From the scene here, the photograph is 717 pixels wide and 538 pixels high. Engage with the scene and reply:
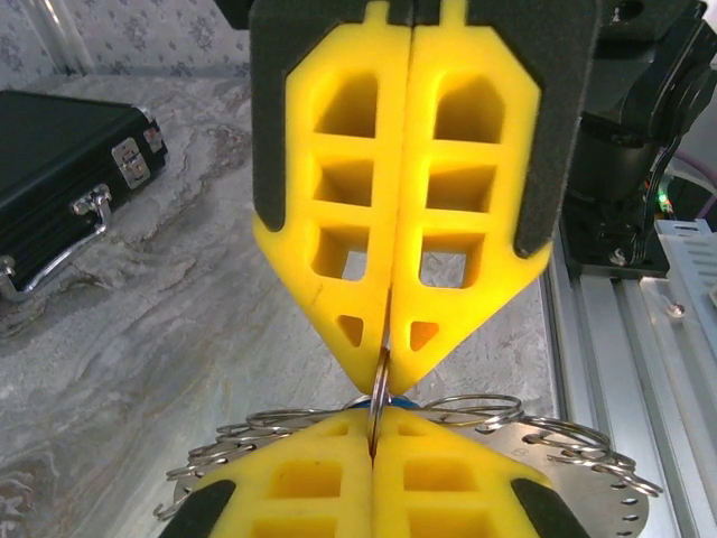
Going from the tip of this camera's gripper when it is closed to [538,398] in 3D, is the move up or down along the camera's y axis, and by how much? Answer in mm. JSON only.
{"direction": "down", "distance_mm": 41}

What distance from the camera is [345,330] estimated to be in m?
0.081

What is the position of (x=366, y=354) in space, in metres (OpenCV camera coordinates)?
(0.001, 0.015, 0.080)

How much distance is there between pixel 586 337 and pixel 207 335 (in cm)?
25.5

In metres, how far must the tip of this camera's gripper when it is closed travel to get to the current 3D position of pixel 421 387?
0.181

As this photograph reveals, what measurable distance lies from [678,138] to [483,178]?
311 millimetres

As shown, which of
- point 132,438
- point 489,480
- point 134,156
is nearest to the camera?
point 489,480

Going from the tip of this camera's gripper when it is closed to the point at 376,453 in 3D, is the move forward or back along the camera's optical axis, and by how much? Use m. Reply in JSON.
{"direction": "back", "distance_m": 0.022}

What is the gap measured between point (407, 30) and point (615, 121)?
297 millimetres

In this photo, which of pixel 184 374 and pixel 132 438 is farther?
pixel 184 374

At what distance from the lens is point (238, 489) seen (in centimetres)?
6.2

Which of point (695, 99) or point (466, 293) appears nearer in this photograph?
point (466, 293)

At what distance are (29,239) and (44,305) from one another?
0.169ft

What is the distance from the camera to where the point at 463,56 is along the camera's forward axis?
6.5cm

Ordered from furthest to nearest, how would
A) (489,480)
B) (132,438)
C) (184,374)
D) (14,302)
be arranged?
(14,302) → (184,374) → (132,438) → (489,480)

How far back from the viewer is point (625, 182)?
33.6 centimetres

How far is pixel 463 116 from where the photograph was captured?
0.075 m

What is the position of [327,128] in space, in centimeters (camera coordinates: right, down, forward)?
(-0.6, -2.5, 7.7)

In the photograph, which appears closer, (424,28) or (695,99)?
(424,28)

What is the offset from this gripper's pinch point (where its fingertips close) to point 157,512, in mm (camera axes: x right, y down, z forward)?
(-107, 89, 129)

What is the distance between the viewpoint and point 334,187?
0.272ft

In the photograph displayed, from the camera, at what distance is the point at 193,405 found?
10.50 inches

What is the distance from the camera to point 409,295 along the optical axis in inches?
3.00

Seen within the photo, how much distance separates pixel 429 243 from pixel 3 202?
36.1cm

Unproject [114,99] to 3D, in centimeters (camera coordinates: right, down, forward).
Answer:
(-33.9, -23.2, 59.2)

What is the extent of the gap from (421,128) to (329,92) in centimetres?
1.7

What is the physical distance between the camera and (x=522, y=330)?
0.294m
